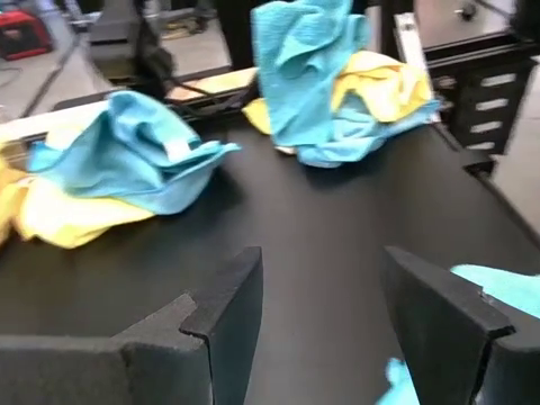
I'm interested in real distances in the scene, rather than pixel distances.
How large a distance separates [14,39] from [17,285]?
13.652ft

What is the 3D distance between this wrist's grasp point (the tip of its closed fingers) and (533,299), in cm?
17.4

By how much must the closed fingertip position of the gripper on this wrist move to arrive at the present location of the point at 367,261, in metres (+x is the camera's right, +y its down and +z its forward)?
(0.074, 0.034, 0.223)

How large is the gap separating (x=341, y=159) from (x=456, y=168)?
0.419 ft

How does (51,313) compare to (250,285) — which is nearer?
(250,285)

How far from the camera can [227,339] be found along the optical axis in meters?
0.07

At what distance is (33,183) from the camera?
0.43 m

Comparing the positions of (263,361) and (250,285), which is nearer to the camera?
(250,285)

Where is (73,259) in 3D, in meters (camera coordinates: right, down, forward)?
(-0.214, 0.062, 0.409)

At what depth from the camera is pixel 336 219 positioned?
375 millimetres

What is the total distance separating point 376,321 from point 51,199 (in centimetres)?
35.6

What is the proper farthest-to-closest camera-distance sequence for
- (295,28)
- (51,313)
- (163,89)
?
(163,89) → (295,28) → (51,313)

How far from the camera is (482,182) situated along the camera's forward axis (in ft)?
1.22

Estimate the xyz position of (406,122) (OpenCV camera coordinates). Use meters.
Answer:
(0.171, -0.101, 0.447)

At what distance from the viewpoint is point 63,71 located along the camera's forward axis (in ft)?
10.61

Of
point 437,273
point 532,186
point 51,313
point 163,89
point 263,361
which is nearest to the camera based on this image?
point 437,273

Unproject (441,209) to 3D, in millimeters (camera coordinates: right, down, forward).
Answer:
(173, 7, 357)

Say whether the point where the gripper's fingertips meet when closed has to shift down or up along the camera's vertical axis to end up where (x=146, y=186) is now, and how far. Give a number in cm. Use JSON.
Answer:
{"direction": "up", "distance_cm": 3.8}

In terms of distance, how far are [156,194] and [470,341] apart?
0.38 meters

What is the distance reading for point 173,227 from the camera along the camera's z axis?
41.3 cm

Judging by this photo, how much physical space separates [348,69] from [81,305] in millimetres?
394

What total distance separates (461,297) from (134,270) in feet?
1.18

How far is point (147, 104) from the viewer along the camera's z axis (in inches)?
17.75

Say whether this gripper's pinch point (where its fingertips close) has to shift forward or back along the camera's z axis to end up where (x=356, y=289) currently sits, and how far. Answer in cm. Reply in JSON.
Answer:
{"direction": "forward", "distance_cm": 20.5}

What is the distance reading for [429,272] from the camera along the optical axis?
0.271ft

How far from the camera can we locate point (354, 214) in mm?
376

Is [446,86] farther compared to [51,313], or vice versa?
[446,86]
